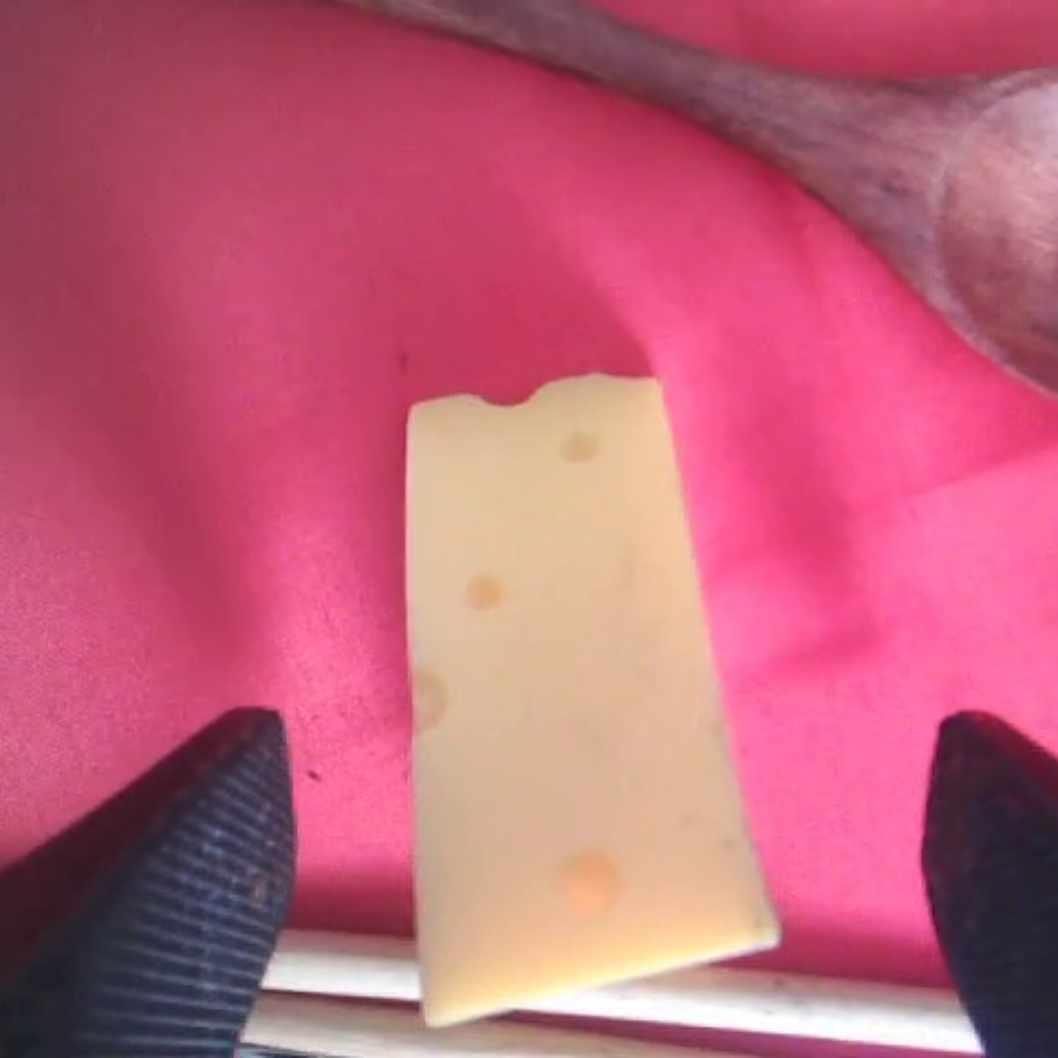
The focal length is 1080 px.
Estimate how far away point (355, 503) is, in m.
0.140
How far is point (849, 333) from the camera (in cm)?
14.1
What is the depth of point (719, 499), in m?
0.142
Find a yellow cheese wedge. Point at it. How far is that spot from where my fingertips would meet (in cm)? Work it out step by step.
Where the fingertips would meet: at (619, 791), depth ≈ 12.0 cm
Yellow cheese wedge: at (583, 847), depth ≈ 10.0 cm
Ahead = object depth − fingertip depth = 10.0 − 12.0 = -2.0 cm
Right of the fingertips ≈ -0.4 cm
Down from the fingertips ≈ 0.0 cm
Distance = √(ahead² + right² + down²) = √((-2.0)² + (-0.4)² + 0.0²) = 2.0 cm
